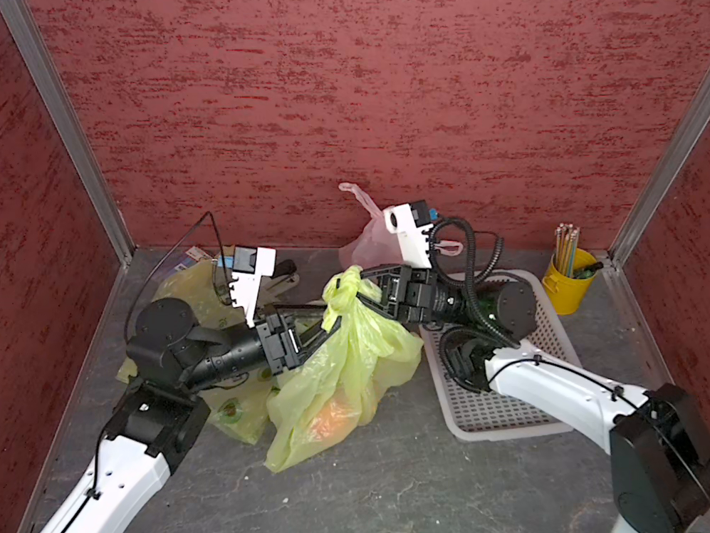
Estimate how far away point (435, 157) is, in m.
1.055
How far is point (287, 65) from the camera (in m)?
0.908
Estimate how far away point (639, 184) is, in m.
1.126
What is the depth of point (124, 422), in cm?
52.1
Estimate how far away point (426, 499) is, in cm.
86.7
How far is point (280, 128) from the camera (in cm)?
100.9
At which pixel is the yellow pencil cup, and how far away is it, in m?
(570, 295), 1.071 m
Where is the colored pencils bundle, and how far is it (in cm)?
(567, 235), 102.4 cm
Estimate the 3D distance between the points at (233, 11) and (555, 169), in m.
0.696
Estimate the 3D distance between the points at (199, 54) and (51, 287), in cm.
50.8
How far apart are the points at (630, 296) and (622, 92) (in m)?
0.486
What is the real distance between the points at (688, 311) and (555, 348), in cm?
30.2
